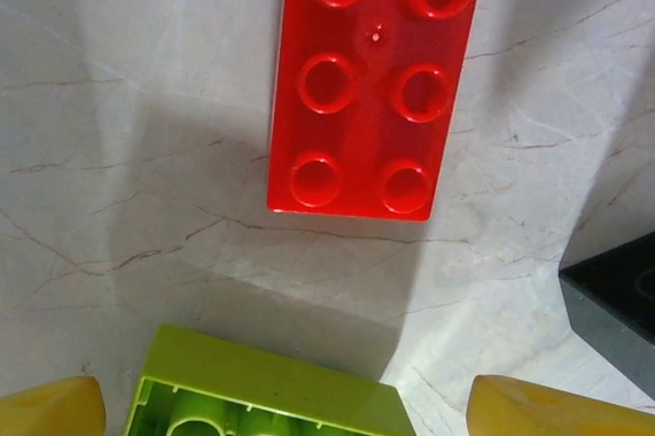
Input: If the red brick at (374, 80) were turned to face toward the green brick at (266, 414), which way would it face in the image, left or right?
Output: left
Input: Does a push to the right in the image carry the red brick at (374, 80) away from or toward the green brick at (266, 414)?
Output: away from
